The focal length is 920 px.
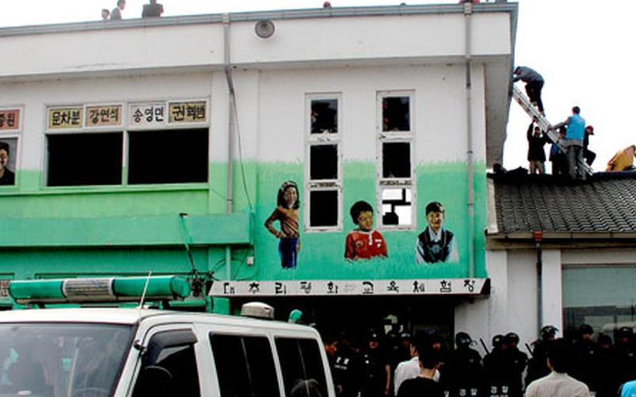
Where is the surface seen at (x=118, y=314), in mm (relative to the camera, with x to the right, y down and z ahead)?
(-1376, 800, 6371)

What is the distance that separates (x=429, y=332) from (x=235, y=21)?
10.9 metres

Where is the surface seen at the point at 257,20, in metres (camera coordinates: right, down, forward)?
(-1.11, -3.26, 16.92)

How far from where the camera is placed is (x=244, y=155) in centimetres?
1667

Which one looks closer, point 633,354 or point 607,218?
point 633,354

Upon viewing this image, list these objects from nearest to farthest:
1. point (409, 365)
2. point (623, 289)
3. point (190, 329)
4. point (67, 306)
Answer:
point (190, 329) → point (67, 306) → point (409, 365) → point (623, 289)

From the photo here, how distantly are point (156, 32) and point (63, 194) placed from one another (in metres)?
3.48

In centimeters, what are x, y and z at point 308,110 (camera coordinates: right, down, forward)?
(-16, -161, 1688)

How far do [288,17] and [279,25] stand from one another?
0.73ft

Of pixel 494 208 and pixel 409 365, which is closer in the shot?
pixel 409 365

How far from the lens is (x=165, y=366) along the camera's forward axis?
20.4 ft

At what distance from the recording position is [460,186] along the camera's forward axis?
16165mm

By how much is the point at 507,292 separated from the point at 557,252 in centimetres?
106

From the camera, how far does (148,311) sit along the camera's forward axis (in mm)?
6552

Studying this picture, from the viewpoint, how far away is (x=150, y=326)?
6.20 meters

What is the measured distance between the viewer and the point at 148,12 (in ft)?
60.5

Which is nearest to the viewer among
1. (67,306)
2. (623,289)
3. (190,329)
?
(190,329)

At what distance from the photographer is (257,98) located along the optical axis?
16.9m

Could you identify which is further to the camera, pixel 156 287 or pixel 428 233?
pixel 428 233

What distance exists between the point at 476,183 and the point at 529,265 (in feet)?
5.56

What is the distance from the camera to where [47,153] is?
17.6 meters

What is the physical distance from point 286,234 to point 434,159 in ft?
9.60

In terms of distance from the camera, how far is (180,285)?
7.65 metres
